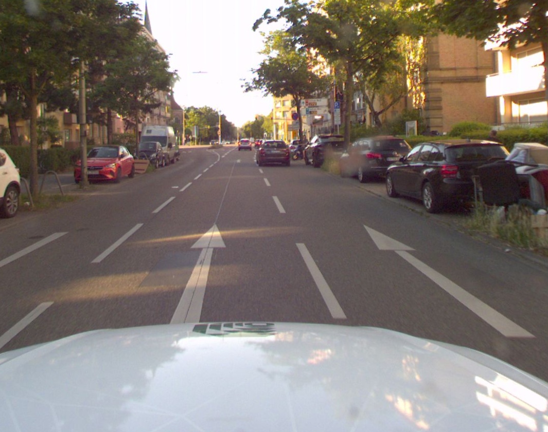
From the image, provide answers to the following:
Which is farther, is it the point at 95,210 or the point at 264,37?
the point at 264,37

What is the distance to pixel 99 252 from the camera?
7.04 meters

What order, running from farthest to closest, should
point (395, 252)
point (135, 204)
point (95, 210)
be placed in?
point (135, 204)
point (95, 210)
point (395, 252)

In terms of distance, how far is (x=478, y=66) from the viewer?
115ft

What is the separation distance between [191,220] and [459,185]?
5050 millimetres

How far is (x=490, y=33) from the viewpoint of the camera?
7071 mm

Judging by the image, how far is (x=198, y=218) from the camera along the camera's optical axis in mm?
9665

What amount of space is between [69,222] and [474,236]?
24.8 ft

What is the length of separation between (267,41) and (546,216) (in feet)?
103

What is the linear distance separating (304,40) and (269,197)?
975cm

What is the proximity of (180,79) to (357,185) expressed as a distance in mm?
14308

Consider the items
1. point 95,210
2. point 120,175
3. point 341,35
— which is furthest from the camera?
point 341,35

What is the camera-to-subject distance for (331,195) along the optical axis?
542 inches

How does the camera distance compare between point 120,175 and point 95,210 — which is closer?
point 95,210

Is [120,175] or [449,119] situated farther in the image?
[449,119]

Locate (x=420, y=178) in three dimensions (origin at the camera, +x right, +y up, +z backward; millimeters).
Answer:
(2980, 816, -10719)

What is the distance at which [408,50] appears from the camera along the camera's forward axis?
112 feet

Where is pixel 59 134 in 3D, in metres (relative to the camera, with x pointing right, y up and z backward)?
(-16.72, 6.20, -36.91)

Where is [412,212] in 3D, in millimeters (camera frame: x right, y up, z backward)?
(2807, 123, -10738)

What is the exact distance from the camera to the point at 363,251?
7023 mm

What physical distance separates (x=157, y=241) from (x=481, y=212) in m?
5.40

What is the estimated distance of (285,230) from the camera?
8442 millimetres

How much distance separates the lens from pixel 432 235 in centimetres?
830
